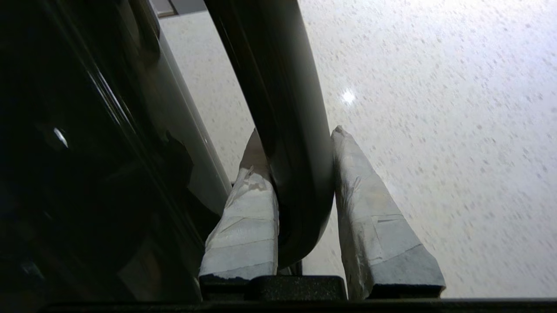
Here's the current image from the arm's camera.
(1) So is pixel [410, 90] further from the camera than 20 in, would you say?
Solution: no
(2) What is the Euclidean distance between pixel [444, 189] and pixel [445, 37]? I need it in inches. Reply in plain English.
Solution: ~8.0 in
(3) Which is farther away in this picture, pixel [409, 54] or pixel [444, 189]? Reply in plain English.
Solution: Farther: pixel [409, 54]
